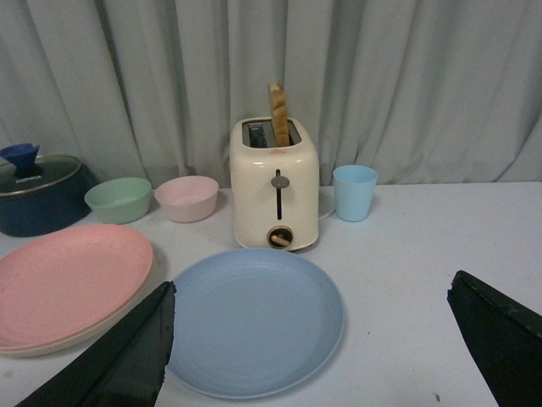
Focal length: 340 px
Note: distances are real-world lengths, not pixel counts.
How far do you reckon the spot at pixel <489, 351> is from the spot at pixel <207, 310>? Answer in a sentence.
Measured in 3D, the distance from the spot at pixel <489, 351> to the spot at pixel <207, 310> is 15.0 in.
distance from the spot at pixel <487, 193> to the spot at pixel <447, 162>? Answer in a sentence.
From the spot at pixel <487, 193> to the spot at pixel <447, 162> it is 4.1 in.
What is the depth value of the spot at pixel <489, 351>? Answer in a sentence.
The spot at pixel <489, 351> sits 3.2 in from the camera.
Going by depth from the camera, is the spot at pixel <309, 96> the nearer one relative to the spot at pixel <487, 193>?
yes
